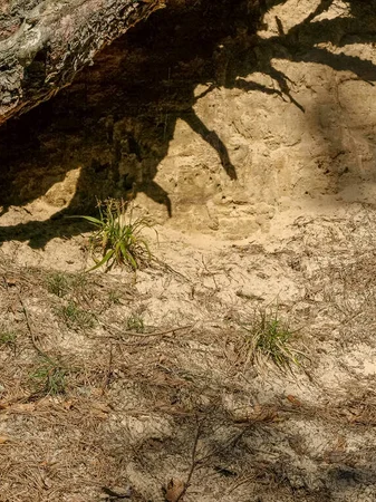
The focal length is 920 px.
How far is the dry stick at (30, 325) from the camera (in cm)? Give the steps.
Endpoints: (19, 298), (45, 358)
Actual size ~ 38.6 cm
Size in the image = sqrt((45 - 19)**2 + (358 - 298)**2) = 65 px
Depth = focal length * actual size / size in the image = 920 * 38.6 / 65 = 546.3 cm
